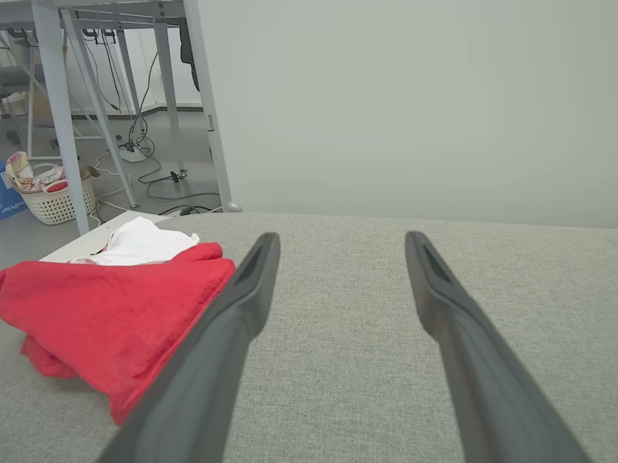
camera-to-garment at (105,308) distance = 25.4 cm
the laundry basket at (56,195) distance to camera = 120.9 cm
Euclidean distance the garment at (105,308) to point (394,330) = 23.8 cm
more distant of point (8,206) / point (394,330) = Point (8,206)
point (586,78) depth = 48.4 cm
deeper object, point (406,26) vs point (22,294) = Point (406,26)
